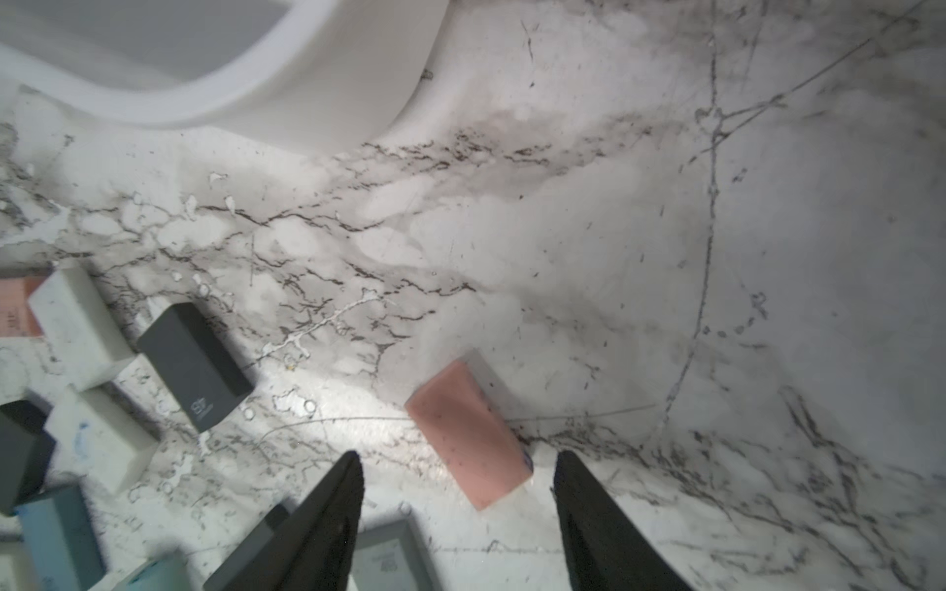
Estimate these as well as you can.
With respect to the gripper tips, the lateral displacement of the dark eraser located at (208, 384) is 10 cm left.
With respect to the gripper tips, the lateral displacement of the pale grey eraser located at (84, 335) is 16 cm left.
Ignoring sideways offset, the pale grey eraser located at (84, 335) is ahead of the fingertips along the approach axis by 5 cm.
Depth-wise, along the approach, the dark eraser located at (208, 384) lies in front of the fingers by 4 cm.
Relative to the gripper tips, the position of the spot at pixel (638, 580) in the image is lower.
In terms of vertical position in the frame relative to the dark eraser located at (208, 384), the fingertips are further down.
